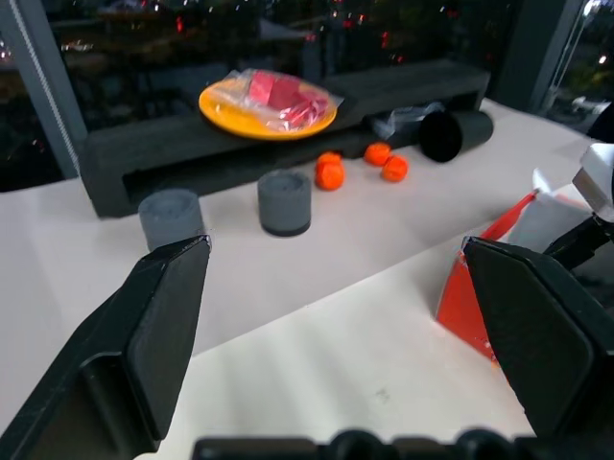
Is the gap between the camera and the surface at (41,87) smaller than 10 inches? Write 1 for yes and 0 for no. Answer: 0
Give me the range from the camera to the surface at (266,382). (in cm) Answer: Approx. 29.4 centimetres
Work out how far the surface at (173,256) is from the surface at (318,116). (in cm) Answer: Approx. 45.1 centimetres
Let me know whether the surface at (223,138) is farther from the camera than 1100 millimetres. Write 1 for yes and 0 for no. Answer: 0
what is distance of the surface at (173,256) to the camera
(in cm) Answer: Approx. 7.9 centimetres
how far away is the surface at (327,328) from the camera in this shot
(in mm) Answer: Approx. 335 millimetres
